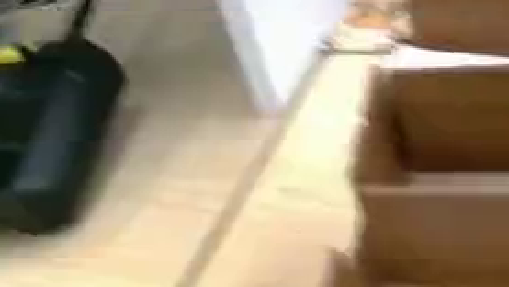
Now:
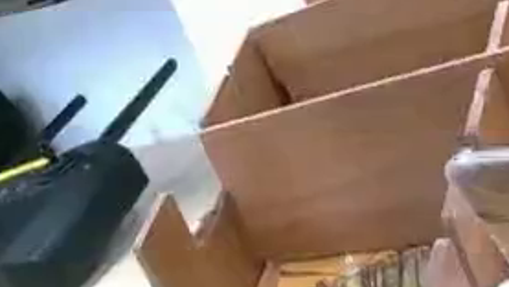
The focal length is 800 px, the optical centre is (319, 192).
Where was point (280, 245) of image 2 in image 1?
[406, 277]
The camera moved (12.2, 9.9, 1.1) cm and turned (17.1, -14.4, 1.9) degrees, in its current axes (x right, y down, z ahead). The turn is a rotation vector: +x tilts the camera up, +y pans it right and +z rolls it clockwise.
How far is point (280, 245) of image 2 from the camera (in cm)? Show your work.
Same point in image 1: (406, 277)
Lens distortion: small
Corrected for the turn = (406, 277) rotated by (-17.1, 14.4, -1.9) degrees = (646, 543)
Parallax in x = 646 - 280 = 366 px
Pixels from centre = 646 - 319 = 327 px
Depth = (focal length * move right - pixels from centre * move ahead) / parallax = (800 * 12.2 - 327 * 1.1) / 366 = (9760 - 359.7) / 366 = 9400.3 / 366 = 25.7 cm
